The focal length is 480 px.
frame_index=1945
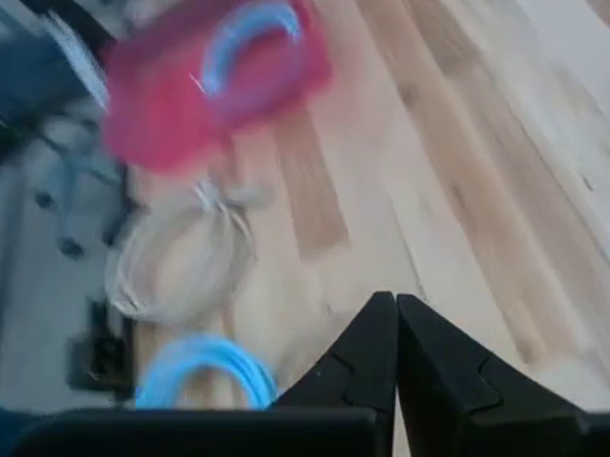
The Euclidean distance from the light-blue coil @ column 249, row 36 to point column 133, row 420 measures 602mm.
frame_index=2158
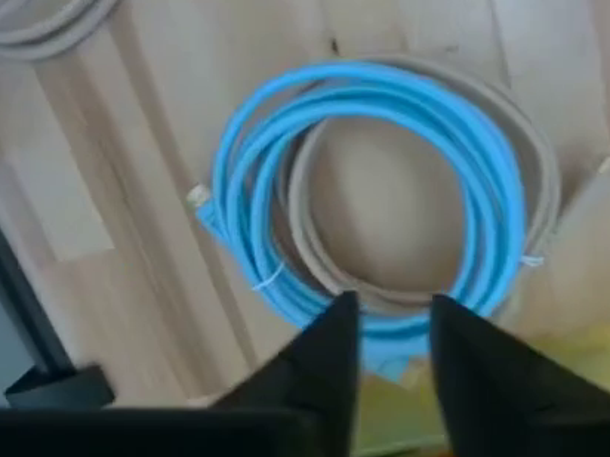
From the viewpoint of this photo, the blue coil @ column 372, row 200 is 247mm away.
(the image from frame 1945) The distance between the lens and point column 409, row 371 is 84mm.
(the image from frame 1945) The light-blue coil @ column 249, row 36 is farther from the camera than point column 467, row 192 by 213mm.
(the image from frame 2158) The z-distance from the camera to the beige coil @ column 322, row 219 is 252mm.
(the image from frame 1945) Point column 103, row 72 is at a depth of 597mm.
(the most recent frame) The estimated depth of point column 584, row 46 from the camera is 216mm.
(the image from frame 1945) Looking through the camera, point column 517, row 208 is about 344mm away.
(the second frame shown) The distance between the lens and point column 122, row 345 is 285mm.
